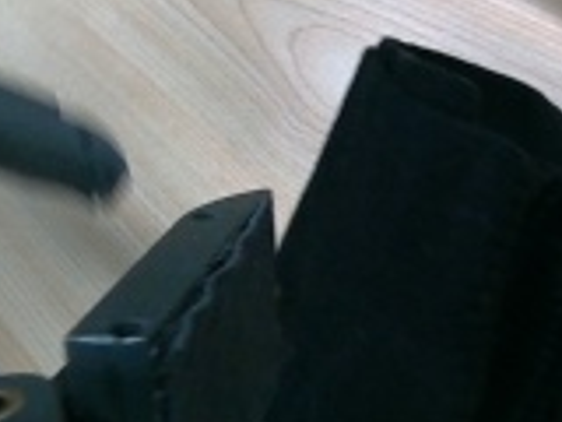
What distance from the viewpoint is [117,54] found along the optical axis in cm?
26.1

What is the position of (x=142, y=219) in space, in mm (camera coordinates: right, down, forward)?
(-38, 2, 231)

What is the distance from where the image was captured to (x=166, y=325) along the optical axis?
7.4 cm

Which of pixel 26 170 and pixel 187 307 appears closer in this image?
pixel 187 307

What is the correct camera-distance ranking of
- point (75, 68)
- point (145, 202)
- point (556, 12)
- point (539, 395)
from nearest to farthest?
point (539, 395) → point (556, 12) → point (145, 202) → point (75, 68)

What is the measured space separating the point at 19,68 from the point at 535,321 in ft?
0.645

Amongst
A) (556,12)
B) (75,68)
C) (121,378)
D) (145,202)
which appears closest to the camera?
(121,378)

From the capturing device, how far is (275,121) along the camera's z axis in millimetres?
224

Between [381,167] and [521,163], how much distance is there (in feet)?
0.120

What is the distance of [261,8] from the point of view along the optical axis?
0.795 feet

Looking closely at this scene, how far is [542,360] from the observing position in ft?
0.521

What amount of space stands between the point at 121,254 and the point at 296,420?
7.6cm

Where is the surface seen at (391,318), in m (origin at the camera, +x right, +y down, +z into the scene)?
(0.026, 0.025, 0.177)

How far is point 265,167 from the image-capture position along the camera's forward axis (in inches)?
8.64

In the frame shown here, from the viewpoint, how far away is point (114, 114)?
252 mm

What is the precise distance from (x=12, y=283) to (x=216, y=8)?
0.101 meters

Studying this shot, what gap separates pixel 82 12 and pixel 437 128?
147 mm

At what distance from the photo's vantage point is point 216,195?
223 mm

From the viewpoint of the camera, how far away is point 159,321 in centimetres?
7.3

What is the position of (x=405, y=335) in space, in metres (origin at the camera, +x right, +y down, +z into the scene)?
(0.029, 0.029, 0.174)

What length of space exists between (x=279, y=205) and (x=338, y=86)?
0.125ft

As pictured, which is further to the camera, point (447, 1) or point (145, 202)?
point (145, 202)
